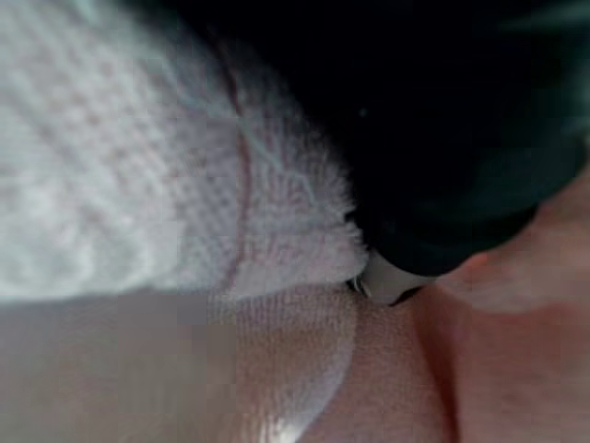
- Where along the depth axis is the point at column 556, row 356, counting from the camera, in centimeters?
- Its depth is about 10.6 centimeters.
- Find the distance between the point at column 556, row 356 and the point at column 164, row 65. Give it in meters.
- approx 0.154 meters
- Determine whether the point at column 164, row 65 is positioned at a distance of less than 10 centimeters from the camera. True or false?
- True.
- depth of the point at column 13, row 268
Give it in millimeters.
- Looks like 69 millimeters.
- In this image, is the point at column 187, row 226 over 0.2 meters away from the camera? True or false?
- False.
